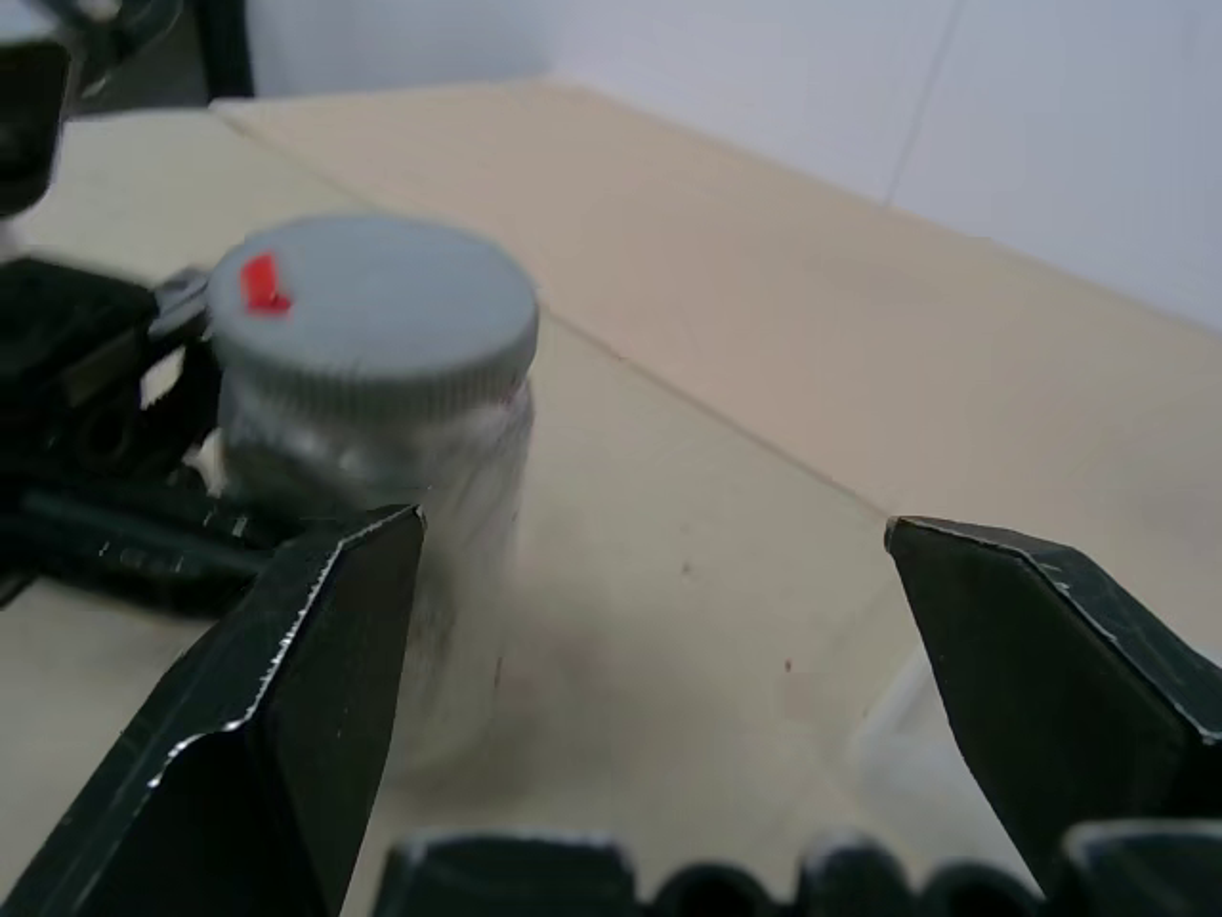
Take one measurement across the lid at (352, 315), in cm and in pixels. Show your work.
Actual size ≈ 5.4 cm
Endpoints: (212, 315), (537, 315)
Size in the image = 537 - 212 = 325 px
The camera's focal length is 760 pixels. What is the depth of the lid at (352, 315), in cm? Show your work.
Distance = focal length * actual size / size in the image = 760 * 5.4 / 325 = 12.6 cm
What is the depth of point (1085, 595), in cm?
7.0
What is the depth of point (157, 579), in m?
0.124
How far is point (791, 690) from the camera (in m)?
0.248
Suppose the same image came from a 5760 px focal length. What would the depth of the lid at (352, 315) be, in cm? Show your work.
Distance = focal length * actual size / size in the image = 5760 * 5.4 / 325 = 95.7 cm
